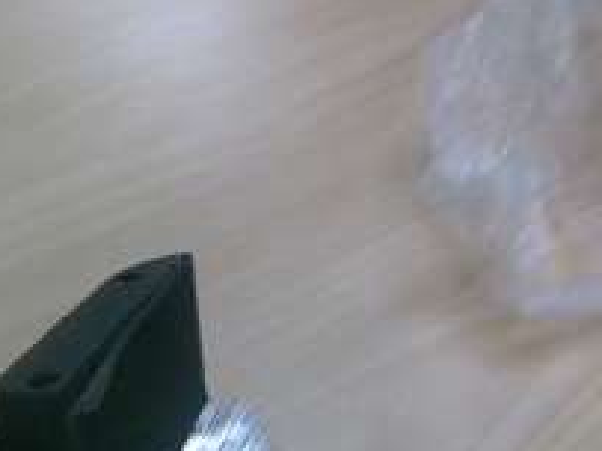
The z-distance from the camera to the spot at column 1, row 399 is 6.8 centimetres.
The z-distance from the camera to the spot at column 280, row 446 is 17.1 centimetres.
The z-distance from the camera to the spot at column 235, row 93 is 25.2 centimetres.
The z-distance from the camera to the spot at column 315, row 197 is 22.3 centimetres.
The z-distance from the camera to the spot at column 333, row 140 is 23.9 centimetres.
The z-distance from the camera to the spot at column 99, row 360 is 7.4 centimetres.
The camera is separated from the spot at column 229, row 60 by 26.3 centimetres.
